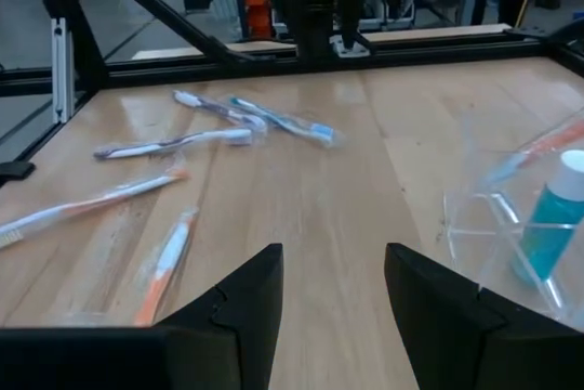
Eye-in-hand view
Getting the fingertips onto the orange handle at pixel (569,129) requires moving 164 mm right, 17 mm up and 131 mm forward.
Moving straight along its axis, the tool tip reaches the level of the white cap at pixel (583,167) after 82 mm.
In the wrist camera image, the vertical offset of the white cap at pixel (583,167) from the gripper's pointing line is 6 mm up.
